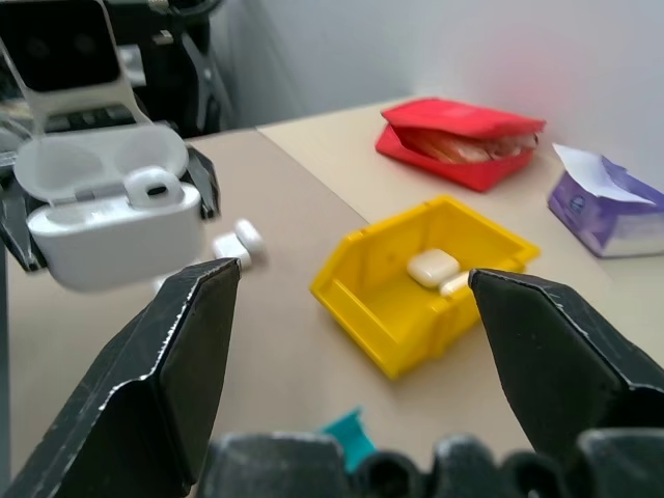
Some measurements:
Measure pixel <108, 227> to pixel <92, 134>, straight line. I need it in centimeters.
roughly 4.1 centimeters

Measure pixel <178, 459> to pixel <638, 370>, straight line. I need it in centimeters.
roughly 6.9 centimeters

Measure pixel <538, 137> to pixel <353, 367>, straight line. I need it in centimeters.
roughly 56.1 centimeters

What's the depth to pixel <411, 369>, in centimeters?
roughly 33.5 centimeters

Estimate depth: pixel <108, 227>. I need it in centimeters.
roughly 13.4 centimeters

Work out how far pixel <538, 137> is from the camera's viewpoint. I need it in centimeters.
roughly 68.2 centimeters

